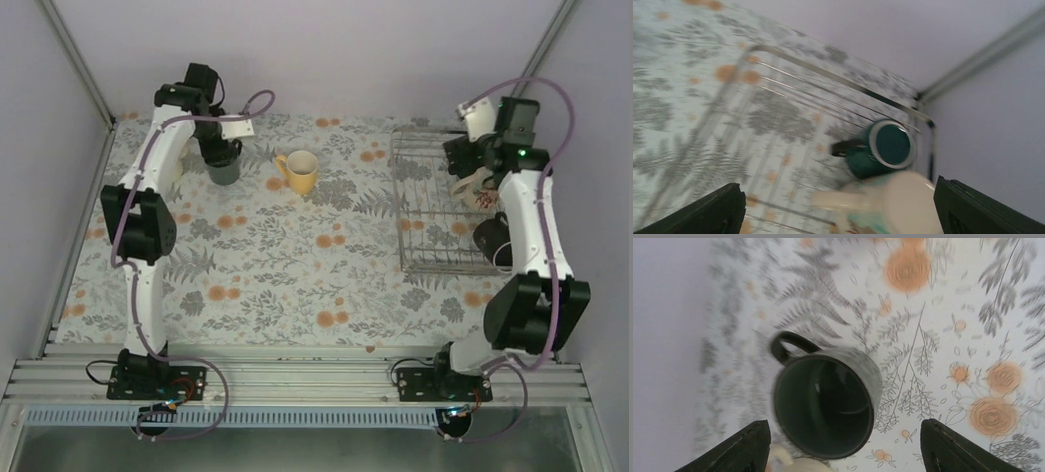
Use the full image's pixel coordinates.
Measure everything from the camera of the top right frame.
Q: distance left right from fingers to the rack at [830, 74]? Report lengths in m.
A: 0.033 m left, approximately.
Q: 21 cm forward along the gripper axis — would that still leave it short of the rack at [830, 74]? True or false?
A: true
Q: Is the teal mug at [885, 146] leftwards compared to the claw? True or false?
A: false
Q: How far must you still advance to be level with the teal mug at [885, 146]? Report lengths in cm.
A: Still 17.7 cm.
